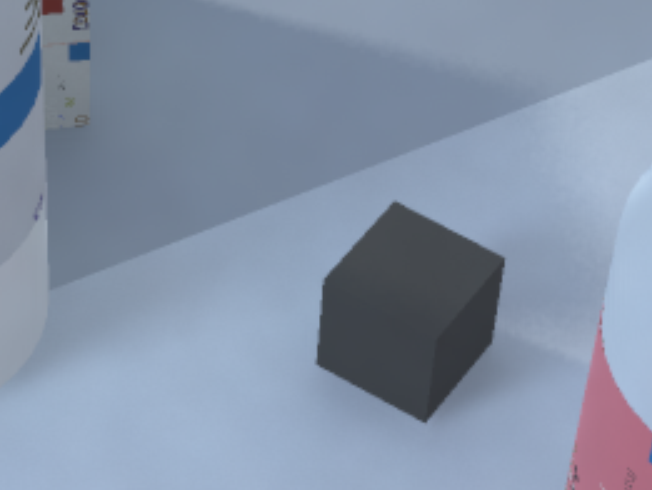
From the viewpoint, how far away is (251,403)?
2.089 ft

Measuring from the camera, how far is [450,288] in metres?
0.624

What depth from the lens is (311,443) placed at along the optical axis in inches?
24.80

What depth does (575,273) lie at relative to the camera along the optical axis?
669mm

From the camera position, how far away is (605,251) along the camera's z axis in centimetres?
67.5
